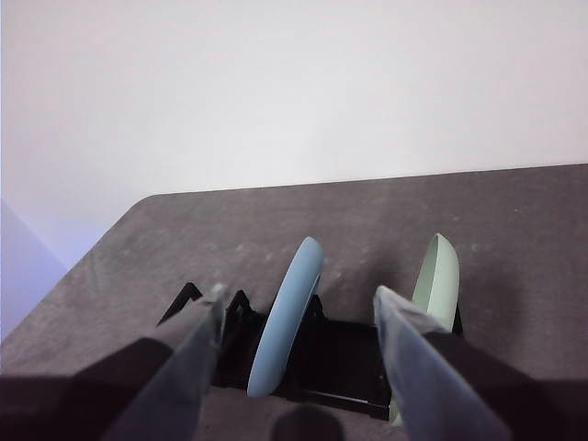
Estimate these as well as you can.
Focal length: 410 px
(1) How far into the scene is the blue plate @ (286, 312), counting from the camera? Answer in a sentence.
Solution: I'd estimate 0.41 meters.
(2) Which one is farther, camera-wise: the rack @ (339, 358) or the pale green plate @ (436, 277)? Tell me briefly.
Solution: the rack
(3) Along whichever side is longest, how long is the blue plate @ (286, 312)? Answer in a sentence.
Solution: I'd say 0.18 meters.
